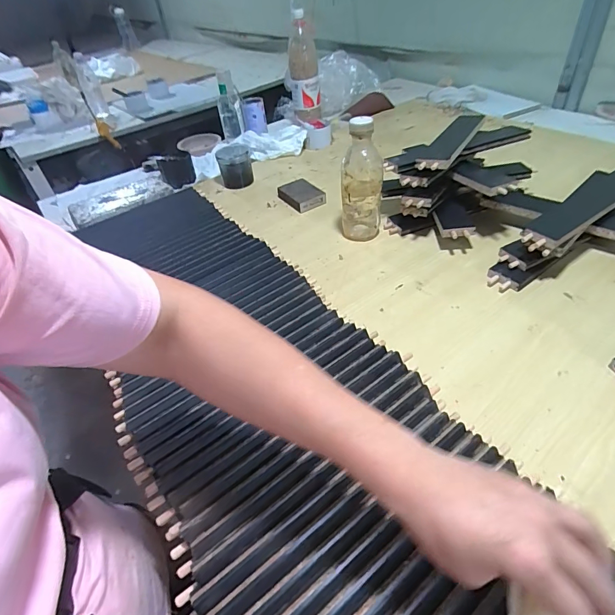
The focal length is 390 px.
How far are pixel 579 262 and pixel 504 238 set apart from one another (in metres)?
0.128

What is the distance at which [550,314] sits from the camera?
1.887 ft

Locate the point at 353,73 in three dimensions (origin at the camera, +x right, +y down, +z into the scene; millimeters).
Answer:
(155, -784, 1307)

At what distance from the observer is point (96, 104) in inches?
58.13

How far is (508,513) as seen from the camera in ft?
0.794

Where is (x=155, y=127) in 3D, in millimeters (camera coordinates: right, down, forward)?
(-585, -691, 1501)

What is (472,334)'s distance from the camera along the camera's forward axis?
22.00 inches

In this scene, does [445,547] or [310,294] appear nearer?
[445,547]

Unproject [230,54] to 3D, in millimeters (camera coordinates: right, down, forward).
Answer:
(-447, -1476, 2281)

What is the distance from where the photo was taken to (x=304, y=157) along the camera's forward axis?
3.499 feet

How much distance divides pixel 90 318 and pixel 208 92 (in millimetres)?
1786

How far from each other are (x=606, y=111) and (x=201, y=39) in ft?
7.274

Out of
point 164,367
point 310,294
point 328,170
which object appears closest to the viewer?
point 164,367

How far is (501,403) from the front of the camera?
0.468 meters

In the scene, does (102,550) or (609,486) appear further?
(609,486)

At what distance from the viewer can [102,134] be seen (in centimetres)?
132.7

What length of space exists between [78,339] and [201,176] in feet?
2.860

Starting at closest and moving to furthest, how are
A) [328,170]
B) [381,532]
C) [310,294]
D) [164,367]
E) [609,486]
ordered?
[164,367]
[381,532]
[609,486]
[310,294]
[328,170]

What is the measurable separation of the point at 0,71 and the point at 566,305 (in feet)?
9.046

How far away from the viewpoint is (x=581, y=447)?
0.421 meters

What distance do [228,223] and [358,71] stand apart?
3.064ft

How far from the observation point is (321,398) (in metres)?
0.286

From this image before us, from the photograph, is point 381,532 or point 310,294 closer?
point 381,532
